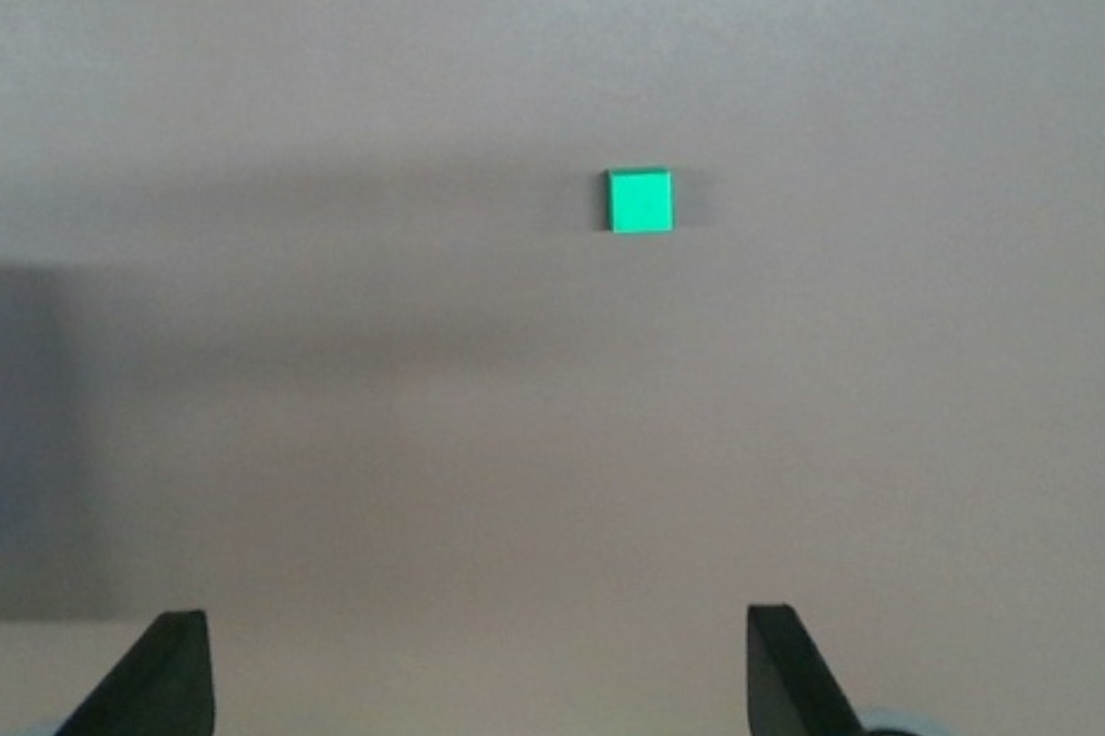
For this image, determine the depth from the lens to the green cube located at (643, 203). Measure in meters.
0.535 m
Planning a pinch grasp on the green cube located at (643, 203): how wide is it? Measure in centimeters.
3.9 cm
